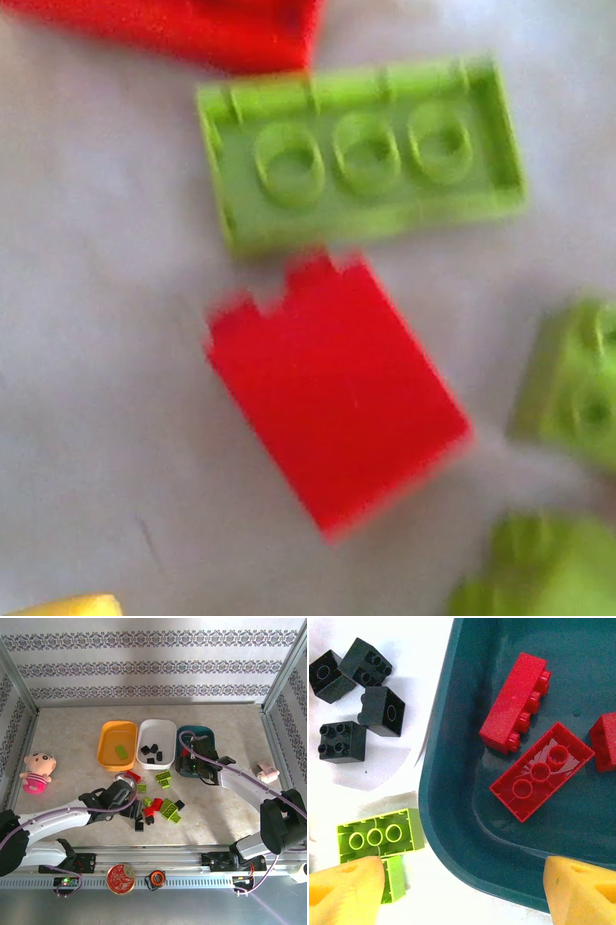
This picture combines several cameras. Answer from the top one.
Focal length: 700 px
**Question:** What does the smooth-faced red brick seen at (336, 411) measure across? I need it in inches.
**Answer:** around 1.2 inches

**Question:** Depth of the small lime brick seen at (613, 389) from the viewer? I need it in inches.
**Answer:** around 5.4 inches

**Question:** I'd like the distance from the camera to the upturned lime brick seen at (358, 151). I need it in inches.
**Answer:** around 5.7 inches

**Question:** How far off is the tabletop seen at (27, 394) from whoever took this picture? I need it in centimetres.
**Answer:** around 13.8 centimetres

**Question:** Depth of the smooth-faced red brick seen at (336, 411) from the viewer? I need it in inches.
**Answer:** around 4.6 inches

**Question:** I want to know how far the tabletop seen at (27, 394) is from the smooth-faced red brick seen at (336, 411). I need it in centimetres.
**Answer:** around 6.6 centimetres

